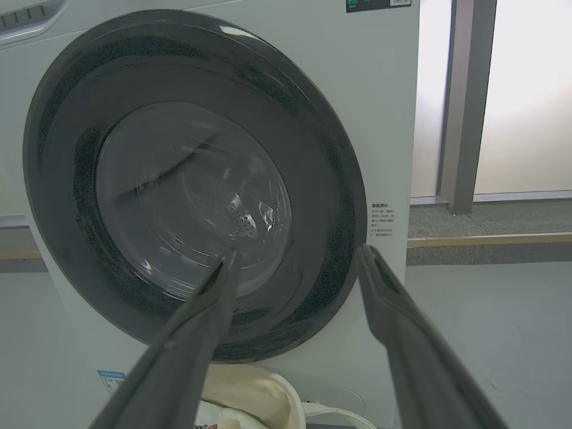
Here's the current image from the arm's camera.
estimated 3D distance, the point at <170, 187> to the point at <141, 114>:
12 cm.
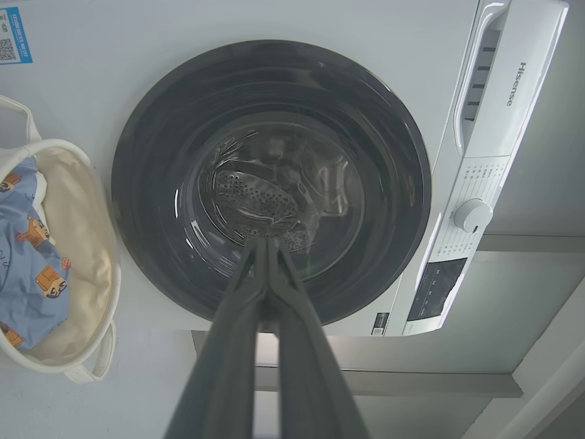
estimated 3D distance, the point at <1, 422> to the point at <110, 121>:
57 cm.
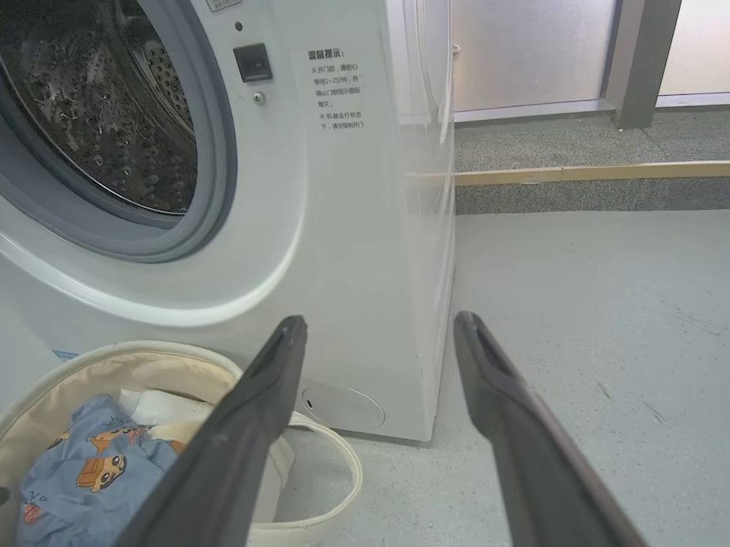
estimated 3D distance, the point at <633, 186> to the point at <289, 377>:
99 cm.
